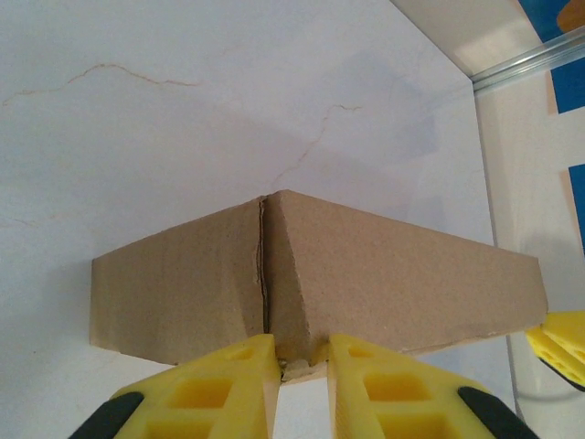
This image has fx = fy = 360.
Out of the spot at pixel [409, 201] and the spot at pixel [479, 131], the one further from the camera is the spot at pixel [479, 131].
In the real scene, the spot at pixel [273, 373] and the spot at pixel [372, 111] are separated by 42.2 centimetres, point to point.
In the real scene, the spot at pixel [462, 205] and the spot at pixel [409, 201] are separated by 18.1 centimetres, point to point.
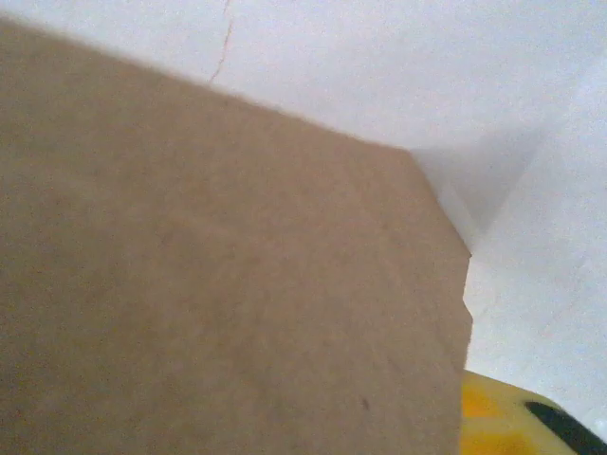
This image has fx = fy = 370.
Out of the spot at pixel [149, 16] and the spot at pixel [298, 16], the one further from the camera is the spot at pixel [149, 16].
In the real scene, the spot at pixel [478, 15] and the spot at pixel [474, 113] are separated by 3.2 centimetres, point to point.
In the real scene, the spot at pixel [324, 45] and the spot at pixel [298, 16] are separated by 1.8 centimetres, point to point.
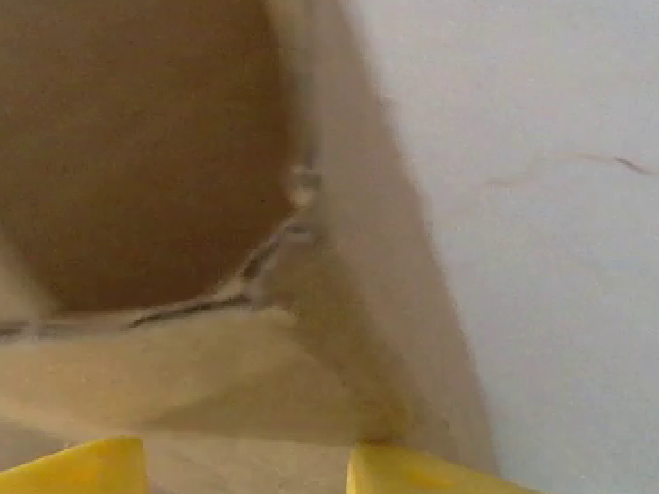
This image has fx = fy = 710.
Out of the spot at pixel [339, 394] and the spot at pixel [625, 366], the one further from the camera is the spot at pixel [625, 366].
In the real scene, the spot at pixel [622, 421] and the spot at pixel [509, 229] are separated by 6.8 centimetres, point to point.
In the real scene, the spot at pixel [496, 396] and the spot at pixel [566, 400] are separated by 1.9 centimetres, point to point.
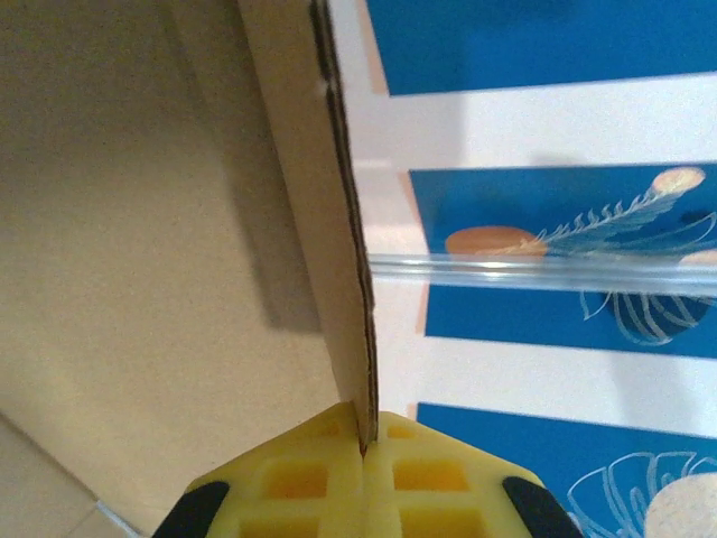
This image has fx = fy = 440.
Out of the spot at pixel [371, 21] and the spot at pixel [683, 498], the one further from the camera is the spot at pixel [683, 498].
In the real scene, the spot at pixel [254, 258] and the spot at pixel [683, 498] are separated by 73.8 centimetres, point to point.
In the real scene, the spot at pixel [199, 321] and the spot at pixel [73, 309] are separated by 4.3 centimetres, point to point.
